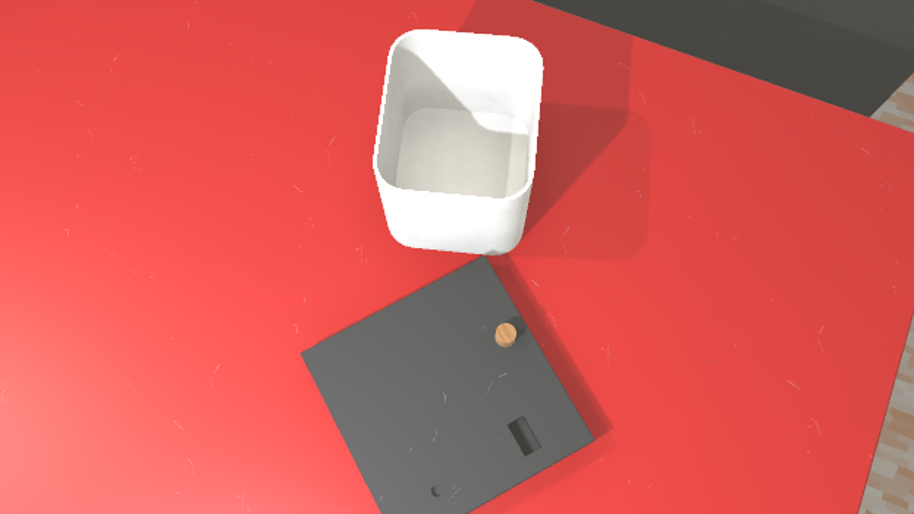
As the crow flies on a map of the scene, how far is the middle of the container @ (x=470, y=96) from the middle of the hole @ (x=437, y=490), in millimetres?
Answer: 229 millimetres
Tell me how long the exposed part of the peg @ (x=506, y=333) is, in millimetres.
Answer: 12 millimetres
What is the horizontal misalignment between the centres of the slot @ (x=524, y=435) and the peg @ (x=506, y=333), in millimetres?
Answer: 67 millimetres
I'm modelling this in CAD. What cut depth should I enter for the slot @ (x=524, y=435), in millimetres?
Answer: 10 millimetres
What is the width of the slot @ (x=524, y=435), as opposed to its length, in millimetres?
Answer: 13 millimetres
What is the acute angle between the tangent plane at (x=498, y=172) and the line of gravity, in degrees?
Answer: 90°
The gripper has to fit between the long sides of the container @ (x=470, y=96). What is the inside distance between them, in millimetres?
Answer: 96 millimetres
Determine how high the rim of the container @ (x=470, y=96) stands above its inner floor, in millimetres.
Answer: 100 millimetres
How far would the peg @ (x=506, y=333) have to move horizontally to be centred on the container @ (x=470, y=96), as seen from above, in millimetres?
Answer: 130 millimetres
